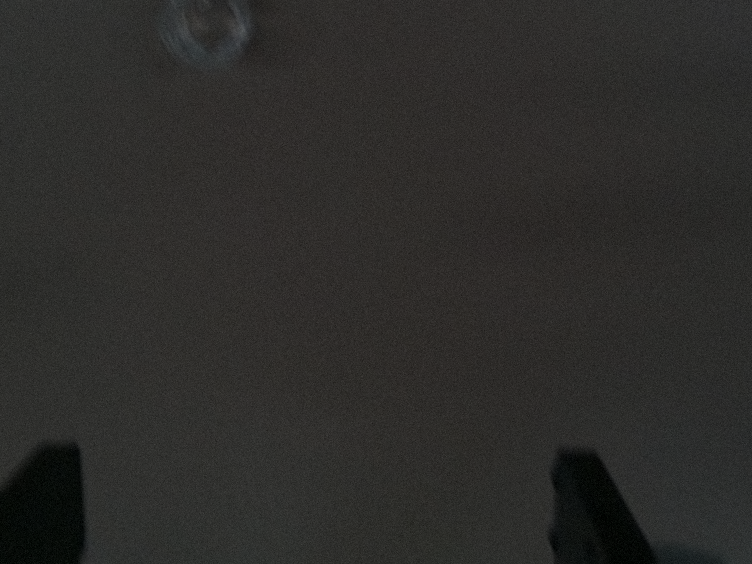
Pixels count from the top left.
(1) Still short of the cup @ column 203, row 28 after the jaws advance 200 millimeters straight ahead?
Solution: yes
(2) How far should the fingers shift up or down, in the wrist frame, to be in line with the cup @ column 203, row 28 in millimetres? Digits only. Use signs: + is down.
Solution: -111
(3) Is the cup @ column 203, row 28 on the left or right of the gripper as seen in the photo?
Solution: left
